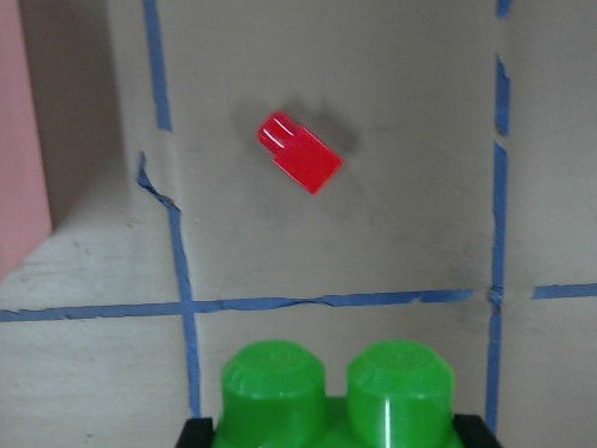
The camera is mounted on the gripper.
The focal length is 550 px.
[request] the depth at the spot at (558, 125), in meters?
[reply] 0.388m.
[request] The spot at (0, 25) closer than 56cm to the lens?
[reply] Yes.
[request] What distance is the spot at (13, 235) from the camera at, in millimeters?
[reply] I'd estimate 337mm.
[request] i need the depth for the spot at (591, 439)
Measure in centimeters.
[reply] 44.7cm, roughly.
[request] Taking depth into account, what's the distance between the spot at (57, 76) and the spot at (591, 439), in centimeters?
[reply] Around 49.6cm.
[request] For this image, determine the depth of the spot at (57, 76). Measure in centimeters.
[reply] It's about 37.8cm away.
